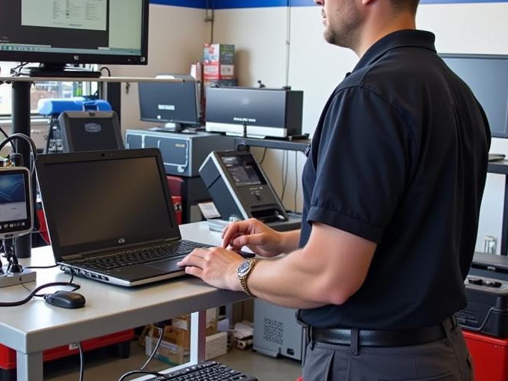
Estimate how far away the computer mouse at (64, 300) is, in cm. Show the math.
Endpoints: (43, 297), (85, 301)
Real span ≈ 8.4 cm
Apparent span = sqrt((85 - 43)^2 + (301 - 297)^2) = 42 px
Focal length ≈ 830 px
Distance from the camera = focal length * real span / apparent span = 830 * 8.4 / 42 = 166.0 cm
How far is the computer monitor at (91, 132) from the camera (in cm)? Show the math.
Endpoints: (60, 133), (120, 130)
Real span ≈ 17.1 cm
Apparent span = sqrt((120 - 60)^2 + (133 - 130)^2) = 60 px
Distance from the camera = focal length * real span / apparent span = 830 * 17.1 / 60 = 236.6 cm
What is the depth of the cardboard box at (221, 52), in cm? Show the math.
Endpoints: (203, 52), (235, 54)
Real span ≈ 22.5 cm
Apparent span = sqrt((235 - 203)^2 + (54 - 52)^2) = 32 px
Distance from the camera = focal length * real span / apparent span = 830 * 22.5 / 32 = 583.6 cm
